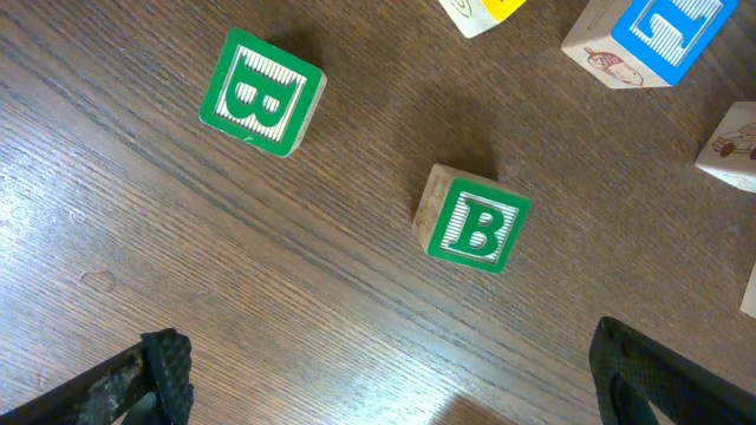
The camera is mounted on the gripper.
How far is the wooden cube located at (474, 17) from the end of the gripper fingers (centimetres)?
approximately 11.1 centimeters

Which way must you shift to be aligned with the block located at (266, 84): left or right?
left

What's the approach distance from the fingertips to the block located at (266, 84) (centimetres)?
approximately 5.2 centimeters

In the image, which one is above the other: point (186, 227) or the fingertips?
point (186, 227)

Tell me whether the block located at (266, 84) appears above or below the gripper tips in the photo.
above

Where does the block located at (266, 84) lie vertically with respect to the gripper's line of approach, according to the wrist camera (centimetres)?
5.6 centimeters up

